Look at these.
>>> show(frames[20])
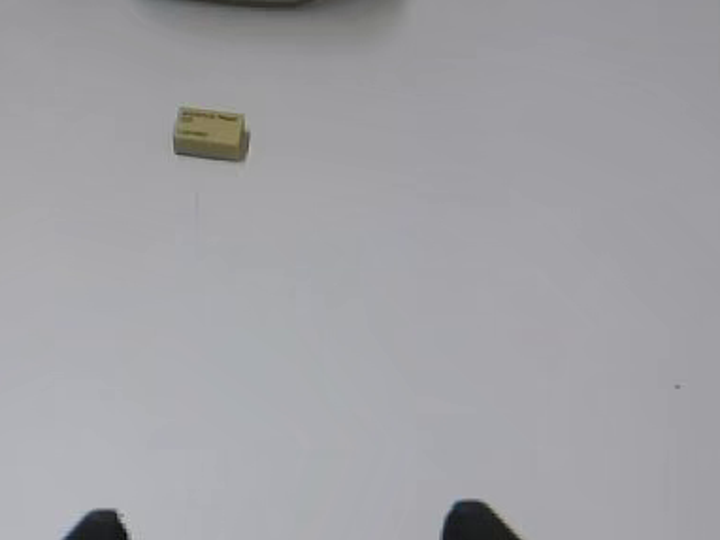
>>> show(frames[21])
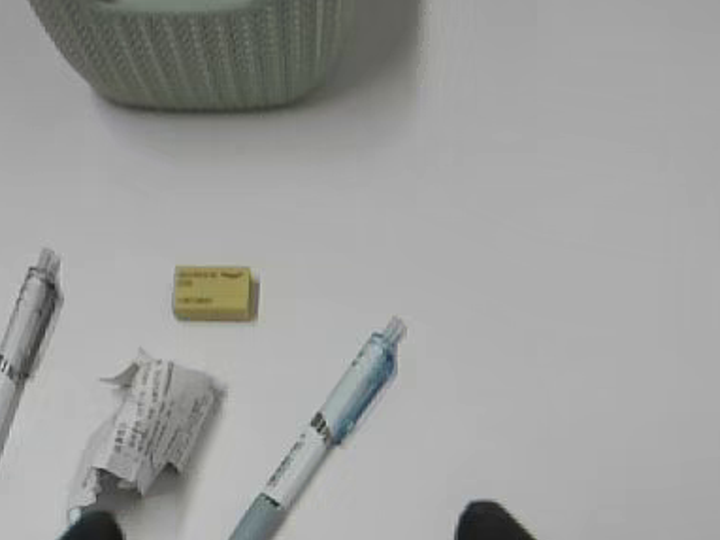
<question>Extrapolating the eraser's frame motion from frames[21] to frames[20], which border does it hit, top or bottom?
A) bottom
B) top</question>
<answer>B</answer>
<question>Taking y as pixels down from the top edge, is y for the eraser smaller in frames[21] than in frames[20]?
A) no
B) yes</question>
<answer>A</answer>
